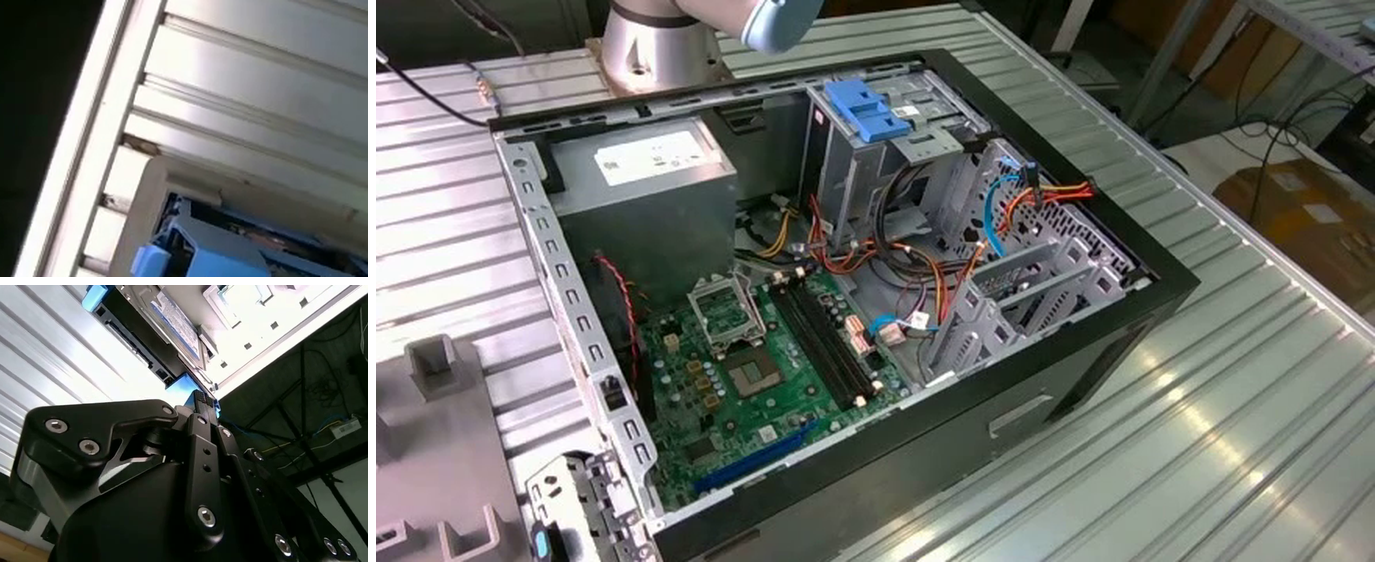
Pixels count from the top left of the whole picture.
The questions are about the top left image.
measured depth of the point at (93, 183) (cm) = 34
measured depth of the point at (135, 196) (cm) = 33
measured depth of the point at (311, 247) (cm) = 29
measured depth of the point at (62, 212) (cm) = 34
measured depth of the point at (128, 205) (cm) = 34
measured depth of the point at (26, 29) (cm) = 116
